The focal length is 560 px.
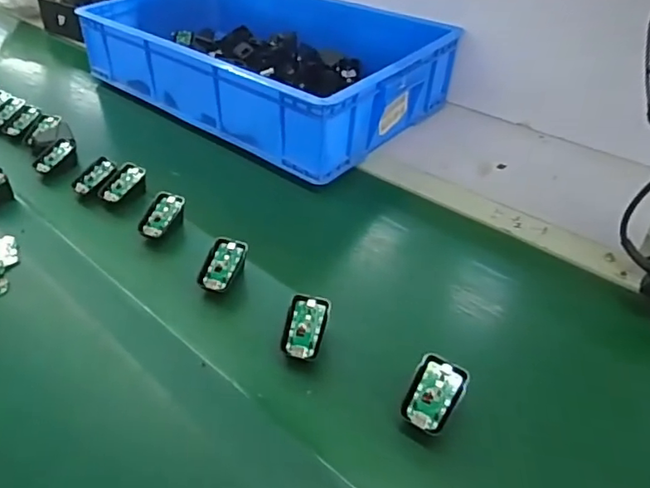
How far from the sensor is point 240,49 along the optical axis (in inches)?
42.53

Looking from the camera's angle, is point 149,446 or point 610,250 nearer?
point 149,446

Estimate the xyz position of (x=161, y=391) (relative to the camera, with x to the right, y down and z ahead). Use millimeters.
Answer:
(-167, 146, 564)

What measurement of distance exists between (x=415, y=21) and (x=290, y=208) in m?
0.44

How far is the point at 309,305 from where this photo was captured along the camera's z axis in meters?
0.62

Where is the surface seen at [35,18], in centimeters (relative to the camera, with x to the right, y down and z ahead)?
(-81.3, -62.9, 140.6)

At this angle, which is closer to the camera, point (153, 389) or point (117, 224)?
point (153, 389)

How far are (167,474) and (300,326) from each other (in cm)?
19.2

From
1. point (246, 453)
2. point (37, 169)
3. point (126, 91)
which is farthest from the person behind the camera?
point (126, 91)

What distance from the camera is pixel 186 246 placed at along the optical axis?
0.75 metres

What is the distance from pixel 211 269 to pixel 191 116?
1.260ft

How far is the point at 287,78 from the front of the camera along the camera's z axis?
1.04m

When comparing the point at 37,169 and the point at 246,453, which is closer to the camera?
the point at 246,453

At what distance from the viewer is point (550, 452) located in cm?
93.9

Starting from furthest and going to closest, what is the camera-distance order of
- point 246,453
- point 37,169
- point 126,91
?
point 126,91
point 37,169
point 246,453

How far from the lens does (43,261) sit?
0.70 metres

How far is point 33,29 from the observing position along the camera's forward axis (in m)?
1.46

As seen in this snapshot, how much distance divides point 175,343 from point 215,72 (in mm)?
445

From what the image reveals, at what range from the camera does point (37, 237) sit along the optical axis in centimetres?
72.6

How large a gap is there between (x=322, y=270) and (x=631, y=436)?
0.45 metres

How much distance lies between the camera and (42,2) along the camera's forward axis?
128.4 cm

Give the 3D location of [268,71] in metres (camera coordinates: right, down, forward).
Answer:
(-0.114, -0.341, 1.059)

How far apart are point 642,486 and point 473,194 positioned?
1.374 feet
